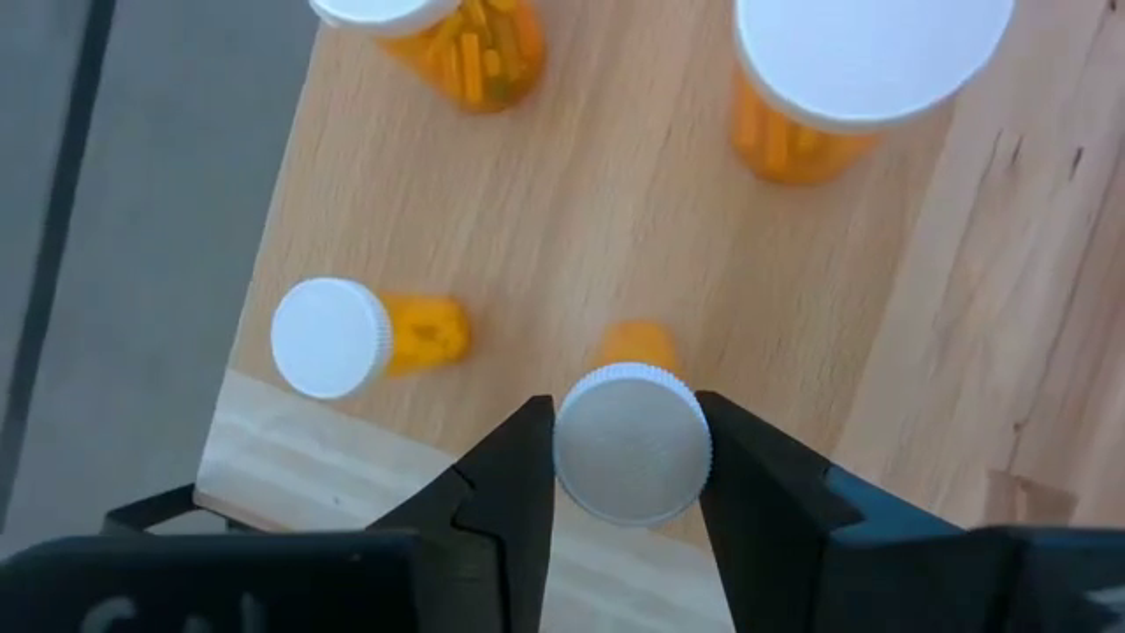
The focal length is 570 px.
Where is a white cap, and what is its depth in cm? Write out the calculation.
Location: (630, 422)
Opposite edges: (632, 363), (632, 524)
Apparent size = 524 − 363 = 161 px
True size ≈ 2.5 cm
Distance = focal length × true size / apparent size = 570 × 2.5 / 161 = 8.9 cm
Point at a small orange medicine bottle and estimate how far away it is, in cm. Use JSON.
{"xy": [470, 44], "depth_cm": 14.2}
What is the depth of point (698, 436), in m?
0.09
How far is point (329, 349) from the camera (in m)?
0.12
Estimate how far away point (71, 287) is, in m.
1.38
